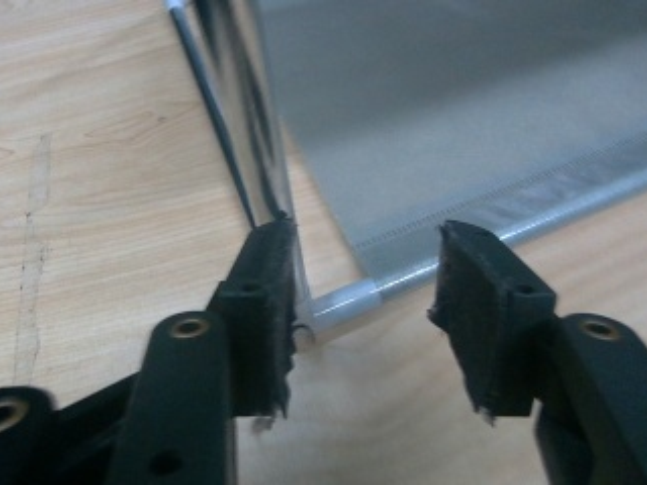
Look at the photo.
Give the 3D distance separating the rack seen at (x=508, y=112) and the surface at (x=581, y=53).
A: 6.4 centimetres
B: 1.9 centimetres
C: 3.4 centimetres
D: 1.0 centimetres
A
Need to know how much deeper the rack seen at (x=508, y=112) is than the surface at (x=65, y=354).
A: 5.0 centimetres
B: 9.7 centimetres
A
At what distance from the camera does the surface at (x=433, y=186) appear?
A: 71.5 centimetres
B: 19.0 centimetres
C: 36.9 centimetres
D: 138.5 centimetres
B
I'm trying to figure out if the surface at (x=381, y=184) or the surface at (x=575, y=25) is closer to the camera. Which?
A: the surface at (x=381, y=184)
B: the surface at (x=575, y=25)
A
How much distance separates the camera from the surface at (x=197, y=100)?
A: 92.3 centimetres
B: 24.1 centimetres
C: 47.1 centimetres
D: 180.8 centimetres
B
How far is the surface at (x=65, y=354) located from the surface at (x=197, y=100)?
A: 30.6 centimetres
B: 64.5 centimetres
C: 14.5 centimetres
C
